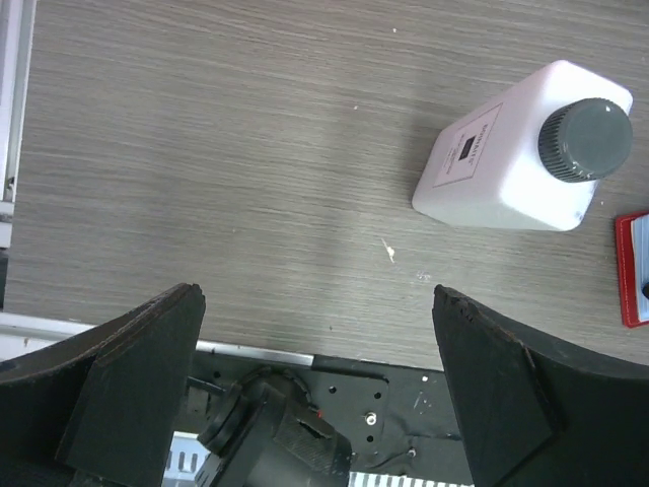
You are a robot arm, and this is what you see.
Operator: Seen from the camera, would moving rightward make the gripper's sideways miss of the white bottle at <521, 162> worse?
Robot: No
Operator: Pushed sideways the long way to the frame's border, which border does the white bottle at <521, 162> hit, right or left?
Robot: Left
